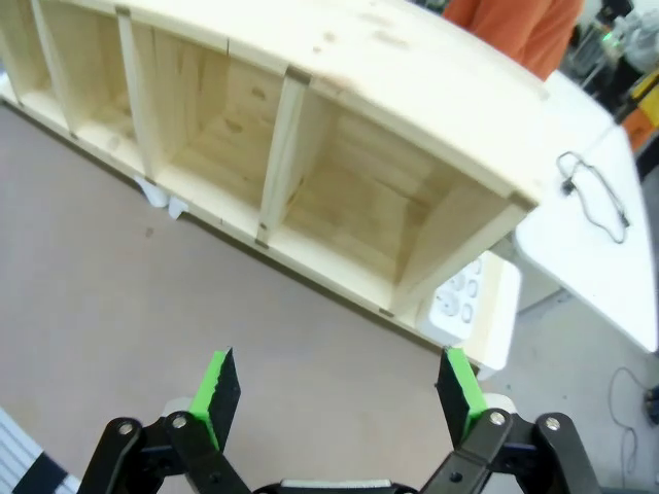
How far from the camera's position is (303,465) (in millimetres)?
432

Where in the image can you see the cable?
(607,193)

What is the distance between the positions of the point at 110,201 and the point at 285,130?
1.236 ft

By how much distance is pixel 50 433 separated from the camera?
351mm

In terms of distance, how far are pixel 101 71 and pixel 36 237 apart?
281 mm

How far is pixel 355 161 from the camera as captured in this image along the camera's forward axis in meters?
0.54

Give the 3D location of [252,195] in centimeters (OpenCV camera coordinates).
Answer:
(-10.8, -8.6, 51.0)

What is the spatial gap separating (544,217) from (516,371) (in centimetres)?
111.9

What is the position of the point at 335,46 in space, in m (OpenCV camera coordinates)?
(0.004, -0.168, 0.267)

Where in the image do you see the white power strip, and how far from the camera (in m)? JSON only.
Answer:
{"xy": [464, 300], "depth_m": 0.500}

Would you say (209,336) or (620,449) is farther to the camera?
(620,449)

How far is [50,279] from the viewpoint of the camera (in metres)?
0.44

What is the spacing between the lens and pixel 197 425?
0.297 ft

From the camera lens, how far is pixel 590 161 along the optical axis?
1016 mm

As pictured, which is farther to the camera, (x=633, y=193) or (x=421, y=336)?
(x=633, y=193)

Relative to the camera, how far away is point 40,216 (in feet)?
1.55

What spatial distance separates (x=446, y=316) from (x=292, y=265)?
0.22m

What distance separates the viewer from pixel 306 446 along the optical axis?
0.45 meters

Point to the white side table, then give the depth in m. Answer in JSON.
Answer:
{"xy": [577, 257], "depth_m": 0.772}

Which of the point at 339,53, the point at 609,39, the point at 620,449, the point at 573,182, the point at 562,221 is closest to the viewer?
the point at 339,53
